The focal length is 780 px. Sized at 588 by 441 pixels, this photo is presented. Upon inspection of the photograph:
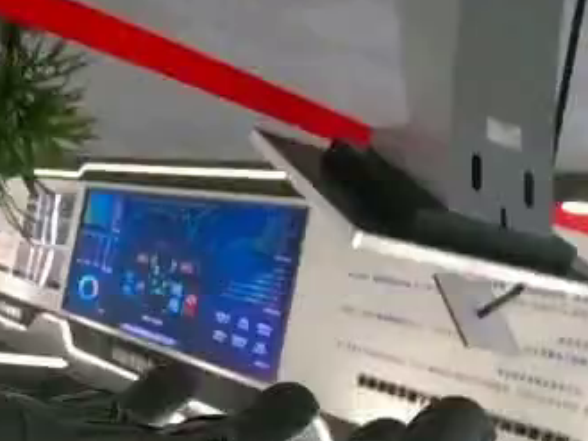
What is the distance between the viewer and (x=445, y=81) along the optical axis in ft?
3.278

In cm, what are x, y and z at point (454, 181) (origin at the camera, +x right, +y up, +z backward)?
(19.2, 4.7, -95.0)

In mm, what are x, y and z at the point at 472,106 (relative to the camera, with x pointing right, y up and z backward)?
(223, 144, -995)

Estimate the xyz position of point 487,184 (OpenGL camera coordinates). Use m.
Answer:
(0.239, 0.044, -0.983)

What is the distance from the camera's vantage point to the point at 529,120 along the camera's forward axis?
1054 millimetres

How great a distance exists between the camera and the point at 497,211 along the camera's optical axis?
0.982m

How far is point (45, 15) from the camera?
2.916ft

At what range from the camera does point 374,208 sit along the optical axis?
935mm

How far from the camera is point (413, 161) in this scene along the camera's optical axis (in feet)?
3.365

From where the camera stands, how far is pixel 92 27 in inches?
36.74

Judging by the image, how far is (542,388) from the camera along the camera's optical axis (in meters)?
4.410

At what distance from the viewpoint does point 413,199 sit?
3.130 feet
